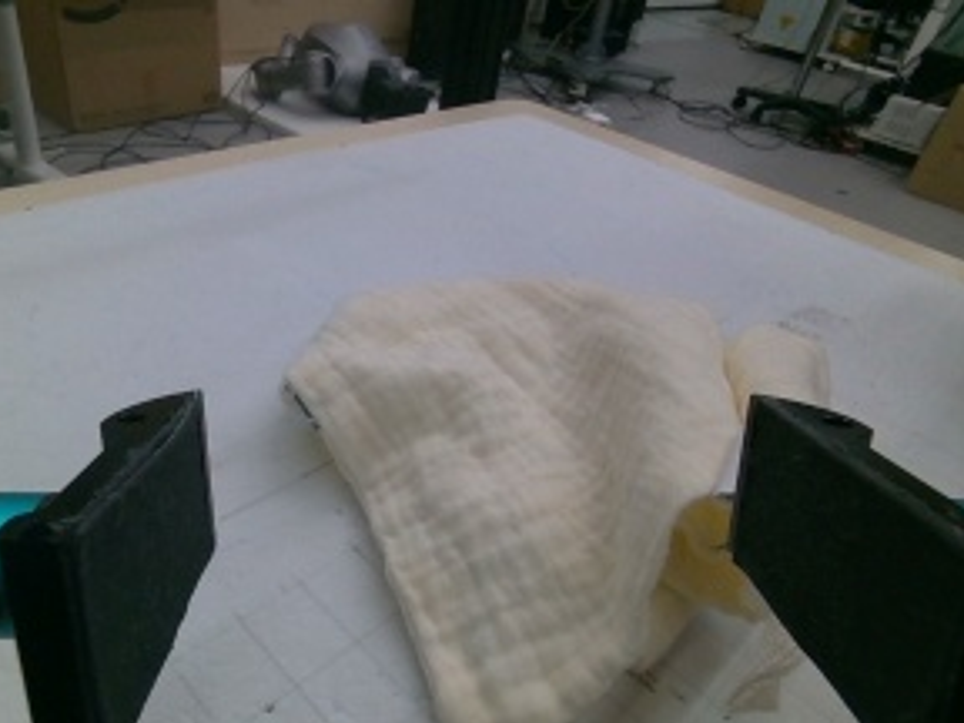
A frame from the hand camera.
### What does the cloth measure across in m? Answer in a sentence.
In reality, the cloth is 0.102 metres wide.

